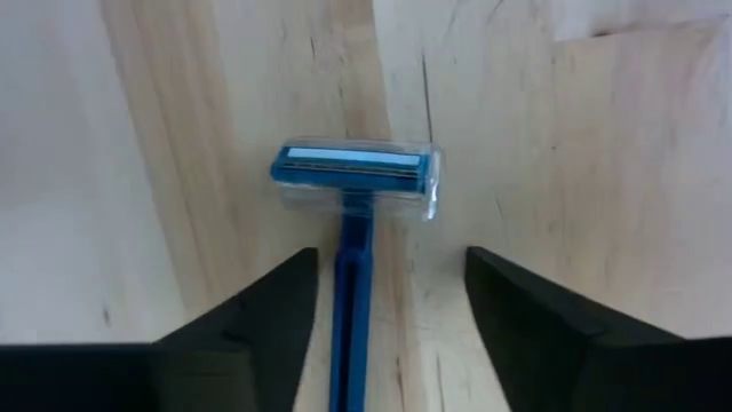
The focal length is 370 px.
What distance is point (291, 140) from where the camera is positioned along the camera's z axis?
9.9 centimetres

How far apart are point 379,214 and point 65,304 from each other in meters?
0.103

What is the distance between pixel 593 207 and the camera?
98mm

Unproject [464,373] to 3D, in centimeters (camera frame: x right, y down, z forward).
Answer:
(3.0, 5.0, 11.0)

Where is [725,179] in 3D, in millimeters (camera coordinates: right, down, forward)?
(92, -7, 94)

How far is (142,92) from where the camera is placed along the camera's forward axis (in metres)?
0.101

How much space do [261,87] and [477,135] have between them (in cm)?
5.8

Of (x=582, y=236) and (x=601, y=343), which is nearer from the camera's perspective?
(x=601, y=343)

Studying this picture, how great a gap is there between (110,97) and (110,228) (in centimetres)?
3.8

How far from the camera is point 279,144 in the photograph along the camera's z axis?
3.96 inches

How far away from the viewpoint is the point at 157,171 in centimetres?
10.5

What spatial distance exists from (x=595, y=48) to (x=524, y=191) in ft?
0.127

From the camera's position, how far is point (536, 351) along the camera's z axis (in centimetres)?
7.2

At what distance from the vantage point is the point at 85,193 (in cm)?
10.8

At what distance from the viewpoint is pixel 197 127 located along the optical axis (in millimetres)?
102

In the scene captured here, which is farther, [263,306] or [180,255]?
[180,255]

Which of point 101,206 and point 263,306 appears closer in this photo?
point 263,306

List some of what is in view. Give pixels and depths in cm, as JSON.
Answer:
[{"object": "blue razor", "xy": [356, 193], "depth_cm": 9.1}]
